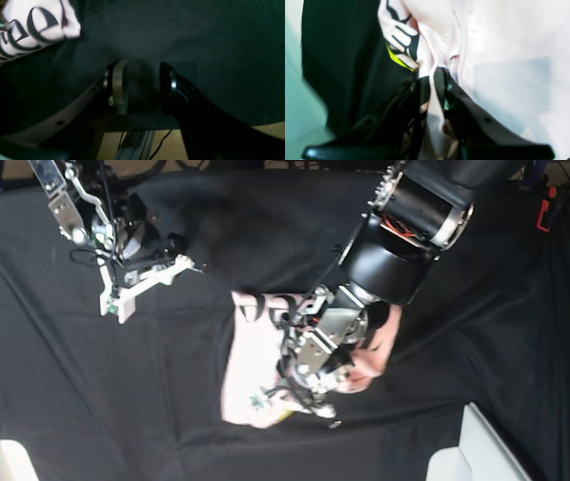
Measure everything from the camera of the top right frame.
Quick one: depth of point (326, 55), in m? Tell me briefly. -> Looks like 0.232m.
Work out how far the black table cloth at (340, 55) is from the camera's viewpoint. (in m) Tell me briefly. -> I'd say 0.207m.
Distance of point (379, 119) relative to the black table cloth at (340, 55), in m? Tell me briefly. -> Close to 0.202m.
Please tell me whether point (348, 43) or point (307, 93) is farther from the camera. Tell me briefly. -> Point (307, 93) is further away.
What is the distance between the camera and point (379, 119), in m? Tell me briefly. -> The camera is 0.064m from point (379, 119).
